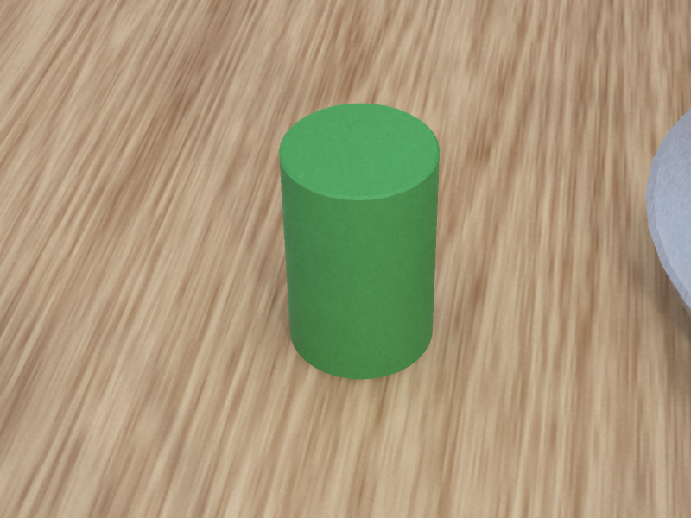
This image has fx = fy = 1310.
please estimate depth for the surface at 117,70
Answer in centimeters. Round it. 65 cm
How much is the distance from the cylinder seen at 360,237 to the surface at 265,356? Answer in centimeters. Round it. 8 cm
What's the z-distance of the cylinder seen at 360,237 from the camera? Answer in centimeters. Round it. 44 cm
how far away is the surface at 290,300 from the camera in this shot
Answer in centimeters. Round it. 49 cm
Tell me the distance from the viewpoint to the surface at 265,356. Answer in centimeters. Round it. 50 cm
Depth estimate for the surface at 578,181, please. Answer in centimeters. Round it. 58 cm
